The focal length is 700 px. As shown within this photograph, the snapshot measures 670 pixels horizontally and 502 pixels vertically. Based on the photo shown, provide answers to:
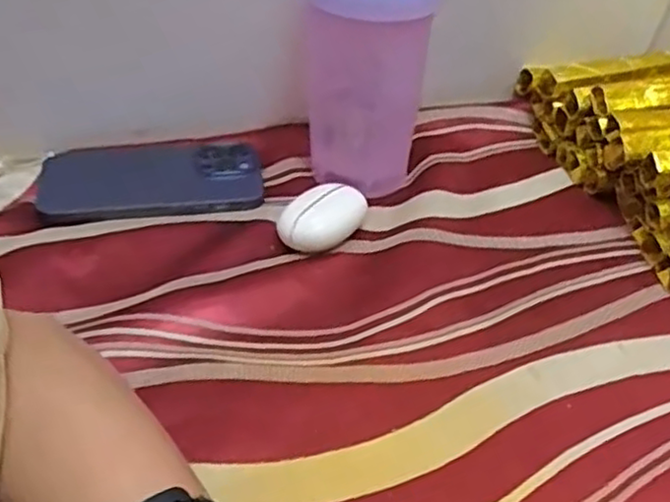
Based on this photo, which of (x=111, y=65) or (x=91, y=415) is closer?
(x=91, y=415)

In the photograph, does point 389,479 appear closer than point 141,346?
Yes

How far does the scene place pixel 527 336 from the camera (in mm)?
398

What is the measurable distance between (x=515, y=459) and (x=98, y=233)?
0.946ft

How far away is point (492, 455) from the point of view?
0.337 m

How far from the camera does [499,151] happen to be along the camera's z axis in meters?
0.557

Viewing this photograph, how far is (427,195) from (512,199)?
68 mm

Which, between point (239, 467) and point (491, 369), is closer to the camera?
point (239, 467)

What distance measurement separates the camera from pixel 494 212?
493 mm

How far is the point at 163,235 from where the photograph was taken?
1.501ft

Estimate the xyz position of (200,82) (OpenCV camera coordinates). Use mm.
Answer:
(-117, -147, 626)

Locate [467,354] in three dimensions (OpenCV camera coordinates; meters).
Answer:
(0.074, 0.058, 0.386)

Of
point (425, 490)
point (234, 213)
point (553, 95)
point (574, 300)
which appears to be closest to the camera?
point (425, 490)

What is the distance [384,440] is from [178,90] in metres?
0.404

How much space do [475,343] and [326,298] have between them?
0.296 feet

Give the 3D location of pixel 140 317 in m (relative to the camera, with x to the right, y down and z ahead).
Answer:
(-0.106, 0.037, 0.387)

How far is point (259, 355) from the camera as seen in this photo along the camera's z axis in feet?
1.247

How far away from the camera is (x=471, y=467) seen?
332mm

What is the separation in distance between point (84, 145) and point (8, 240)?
12.0 cm

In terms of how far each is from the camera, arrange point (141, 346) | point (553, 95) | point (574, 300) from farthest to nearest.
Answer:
point (553, 95) → point (574, 300) → point (141, 346)

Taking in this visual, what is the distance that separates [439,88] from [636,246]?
235 mm

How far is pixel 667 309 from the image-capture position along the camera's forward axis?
0.422 metres

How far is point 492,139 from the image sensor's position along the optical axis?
0.561m
